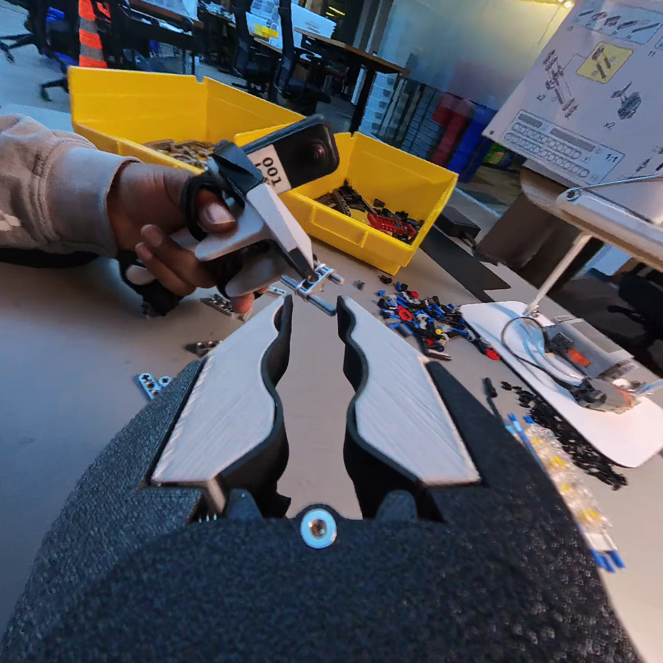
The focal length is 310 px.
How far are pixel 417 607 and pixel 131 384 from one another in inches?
8.57

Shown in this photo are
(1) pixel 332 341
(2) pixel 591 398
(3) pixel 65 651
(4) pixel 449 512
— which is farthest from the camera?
(2) pixel 591 398

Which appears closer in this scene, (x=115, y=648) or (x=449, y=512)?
(x=115, y=648)

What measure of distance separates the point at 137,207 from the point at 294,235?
139 mm

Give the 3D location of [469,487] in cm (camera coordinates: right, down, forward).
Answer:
(2.8, 3.2, 6.4)

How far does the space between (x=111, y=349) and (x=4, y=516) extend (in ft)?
0.36

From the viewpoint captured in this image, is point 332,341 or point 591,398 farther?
point 591,398

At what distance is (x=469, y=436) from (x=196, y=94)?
69.7 centimetres

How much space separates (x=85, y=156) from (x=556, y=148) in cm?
40.8

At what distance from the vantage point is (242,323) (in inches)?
10.94

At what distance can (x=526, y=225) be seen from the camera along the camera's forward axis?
222.3 cm

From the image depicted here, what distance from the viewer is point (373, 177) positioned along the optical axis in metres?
0.62

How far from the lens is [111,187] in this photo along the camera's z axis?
0.714ft

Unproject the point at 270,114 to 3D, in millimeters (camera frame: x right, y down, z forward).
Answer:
(-113, -394, 552)

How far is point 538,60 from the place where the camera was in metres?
0.30

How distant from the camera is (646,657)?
0.18 m

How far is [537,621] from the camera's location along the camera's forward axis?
0.143 ft

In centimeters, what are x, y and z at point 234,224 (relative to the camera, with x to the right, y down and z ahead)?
(-6.0, -6.5, 18.3)

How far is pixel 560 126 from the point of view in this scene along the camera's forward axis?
0.30 m

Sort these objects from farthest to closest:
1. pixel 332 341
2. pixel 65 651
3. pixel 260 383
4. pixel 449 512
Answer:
pixel 332 341, pixel 260 383, pixel 449 512, pixel 65 651

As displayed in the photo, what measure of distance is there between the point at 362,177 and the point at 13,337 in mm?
599

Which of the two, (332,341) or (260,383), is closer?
(260,383)

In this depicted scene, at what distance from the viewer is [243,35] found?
3462mm
